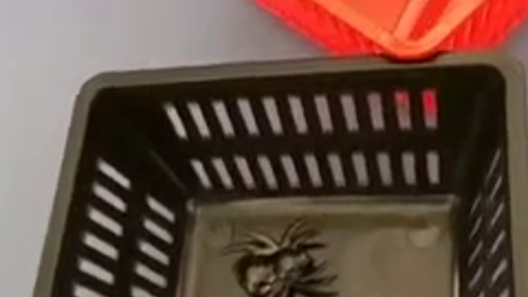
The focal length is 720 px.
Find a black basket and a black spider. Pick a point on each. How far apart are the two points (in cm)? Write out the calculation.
Black basket: pixel (306, 130), depth ≈ 19.3 cm
Black spider: pixel (278, 267), depth ≈ 21.2 cm
Offset across the image ≈ 3.9 cm
Depth offset = 21.2 − 19.3 = 1.9 cm
Distance = √(offset across the image² + depth offset²) = √(3.9² + 1.9²) = 4.3 cm
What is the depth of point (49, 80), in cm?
26.6
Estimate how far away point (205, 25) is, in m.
0.261
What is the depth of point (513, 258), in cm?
14.7
